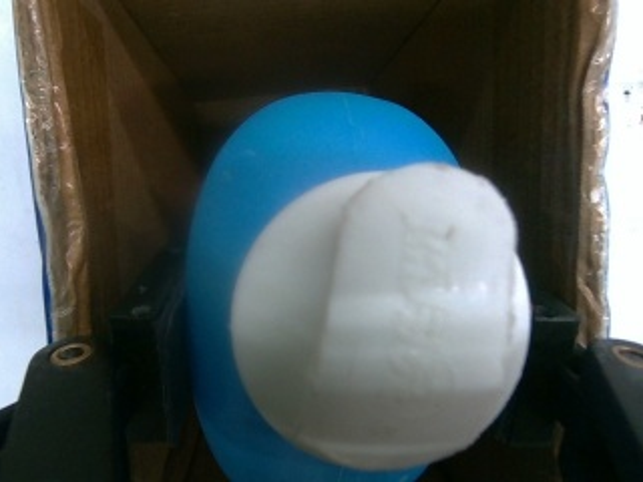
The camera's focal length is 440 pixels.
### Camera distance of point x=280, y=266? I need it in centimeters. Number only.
6.3

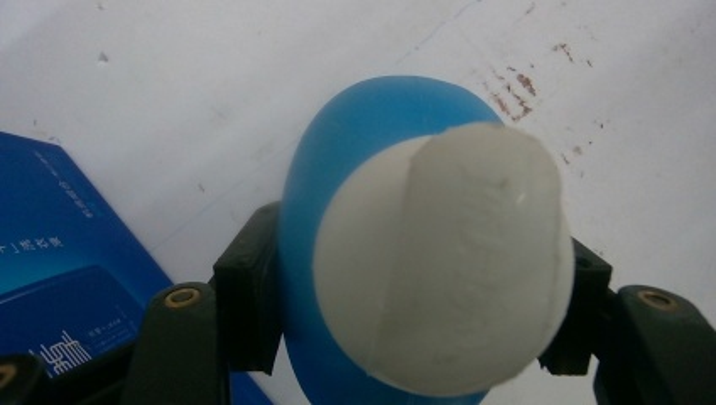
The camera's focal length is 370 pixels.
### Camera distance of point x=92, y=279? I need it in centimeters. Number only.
16.9

